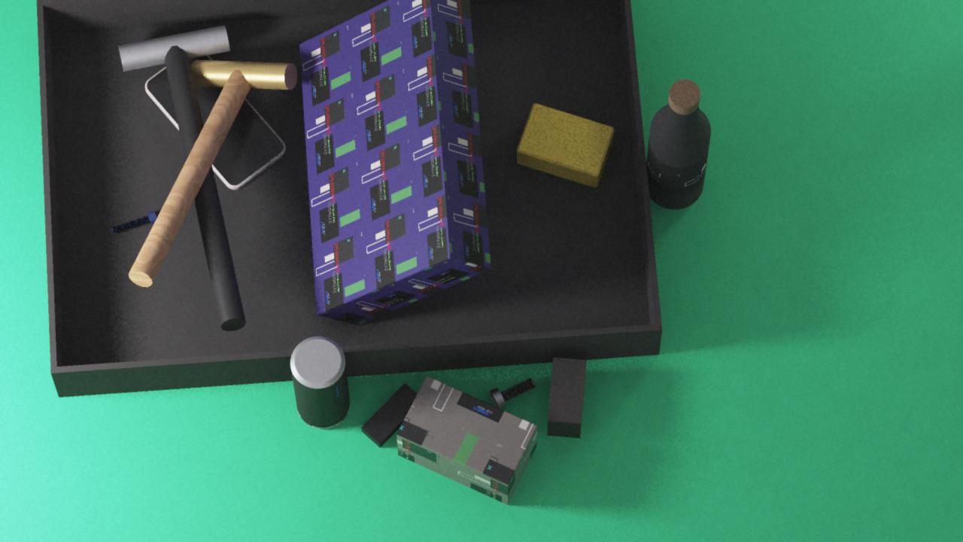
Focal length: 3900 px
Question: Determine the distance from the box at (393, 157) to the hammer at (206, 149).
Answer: It comes to 0.2 meters.

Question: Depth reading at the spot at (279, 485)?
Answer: Close to 3.9 meters.

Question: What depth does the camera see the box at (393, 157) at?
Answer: The depth is 3.8 meters.

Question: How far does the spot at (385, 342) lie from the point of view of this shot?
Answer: Somewhere near 3.9 meters.

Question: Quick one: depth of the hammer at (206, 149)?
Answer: Roughly 3.9 meters from the viewpoint.

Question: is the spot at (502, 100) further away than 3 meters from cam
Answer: Yes.

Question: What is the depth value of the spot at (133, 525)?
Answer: Somewhere near 3.8 meters.

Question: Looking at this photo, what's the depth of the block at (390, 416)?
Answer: Estimated at 3.9 meters.

